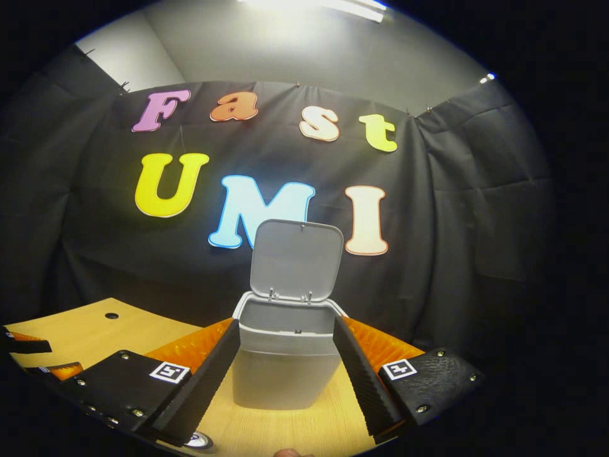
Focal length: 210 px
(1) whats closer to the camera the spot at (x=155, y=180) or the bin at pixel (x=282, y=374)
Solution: the bin at pixel (x=282, y=374)
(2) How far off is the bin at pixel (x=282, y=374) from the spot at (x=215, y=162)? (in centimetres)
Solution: 76.7 cm
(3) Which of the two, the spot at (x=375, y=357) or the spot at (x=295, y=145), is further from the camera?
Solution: the spot at (x=295, y=145)
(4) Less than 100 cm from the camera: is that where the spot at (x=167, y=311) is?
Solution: yes
